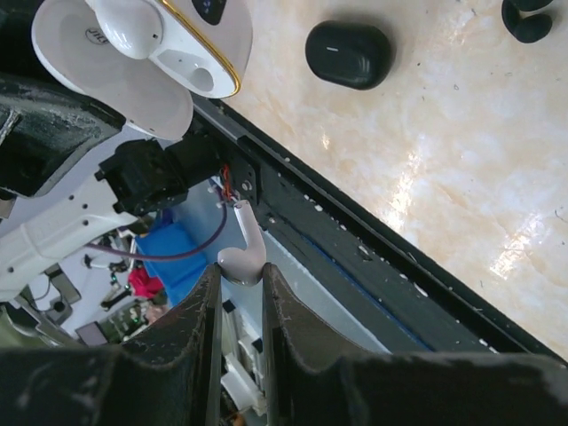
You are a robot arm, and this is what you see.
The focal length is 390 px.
| lens-to-pixel (528, 103) distance | 20 cm |
| viewer distance to pixel (238, 194) | 54 cm |
| measured depth of pixel (115, 41) | 9 cm |
| pixel (284, 46) depth from viewpoint | 32 cm |
| pixel (375, 27) camera range | 24 cm |
| Euclidean distance pixel (375, 27) to pixel (238, 194) | 33 cm |
| distance camera to pixel (465, 120) | 23 cm |
